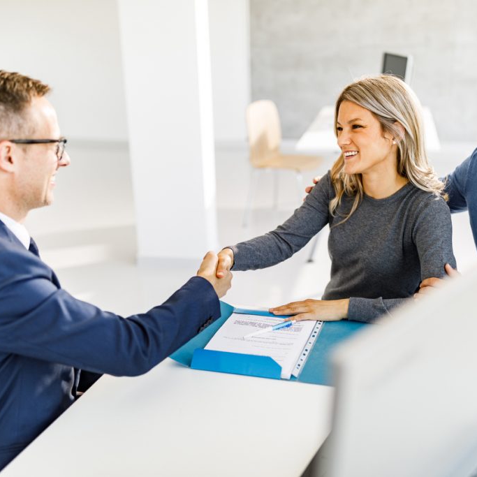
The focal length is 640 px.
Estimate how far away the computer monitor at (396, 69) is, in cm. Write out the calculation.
Edge pixels: (381, 64), (411, 69)
Actual size ≈ 22.0 cm
Size in the image = √((411 - 381)² + (69 - 64)²) = 30 px
Depth = focal length · actual size / size in the image = 640 · 22.0 / 30 = 469.3 cm
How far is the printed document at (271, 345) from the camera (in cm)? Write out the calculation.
Edge pixels: (224, 322), (308, 354)
Actual size ≈ 22.4 cm
Size in the image = √((308 - 224)² + (354 - 322)²) = 90 px
Depth = focal length · actual size / size in the image = 640 · 22.4 / 90 = 159.3 cm
